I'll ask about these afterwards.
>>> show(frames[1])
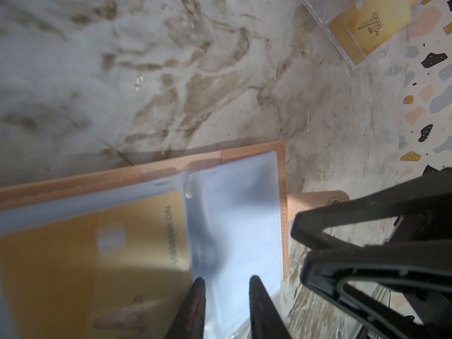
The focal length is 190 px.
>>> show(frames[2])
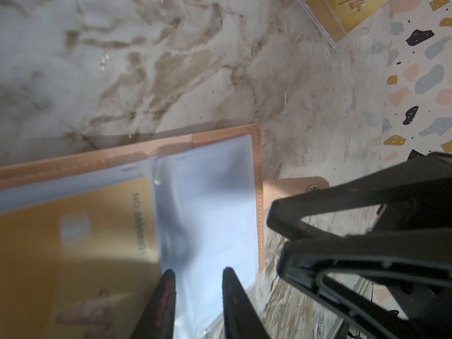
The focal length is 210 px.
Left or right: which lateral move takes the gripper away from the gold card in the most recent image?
Right
